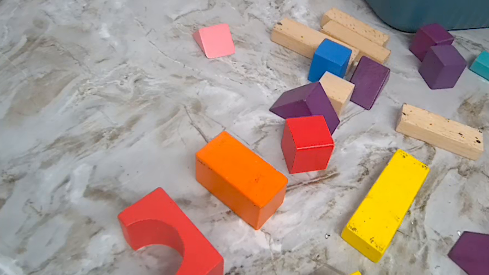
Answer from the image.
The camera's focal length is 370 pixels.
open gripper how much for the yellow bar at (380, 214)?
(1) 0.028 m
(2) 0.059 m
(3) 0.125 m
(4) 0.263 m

(1) 0.028 m

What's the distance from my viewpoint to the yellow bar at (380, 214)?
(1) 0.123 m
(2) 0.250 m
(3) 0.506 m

(2) 0.250 m

